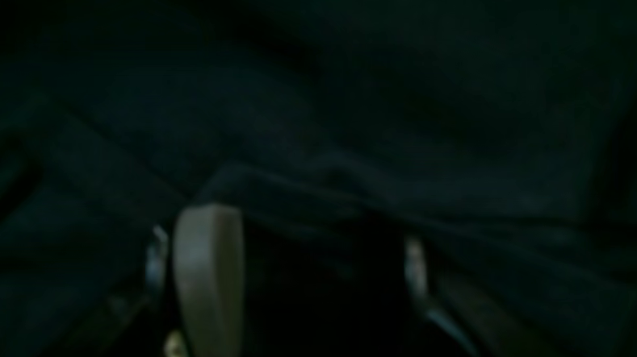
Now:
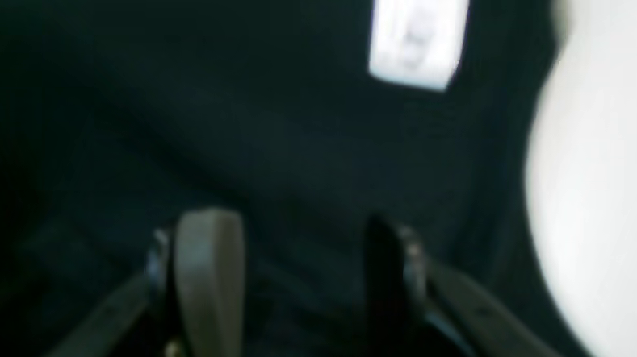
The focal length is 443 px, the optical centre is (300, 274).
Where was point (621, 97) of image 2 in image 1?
out of view
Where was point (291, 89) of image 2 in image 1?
out of view
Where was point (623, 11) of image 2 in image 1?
out of view
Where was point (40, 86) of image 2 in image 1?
out of view
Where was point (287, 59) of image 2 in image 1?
out of view
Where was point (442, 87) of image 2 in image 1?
out of view
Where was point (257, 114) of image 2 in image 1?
out of view
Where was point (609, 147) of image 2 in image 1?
out of view
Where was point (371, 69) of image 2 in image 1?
out of view
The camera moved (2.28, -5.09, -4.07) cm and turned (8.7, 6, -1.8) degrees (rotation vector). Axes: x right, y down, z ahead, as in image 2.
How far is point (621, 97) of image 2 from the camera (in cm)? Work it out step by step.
In image 1: out of view, so can't triangulate
Depth ≈ 18.5 cm
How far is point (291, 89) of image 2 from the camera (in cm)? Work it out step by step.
In image 1: out of view, so can't triangulate
Depth ≈ 15.5 cm
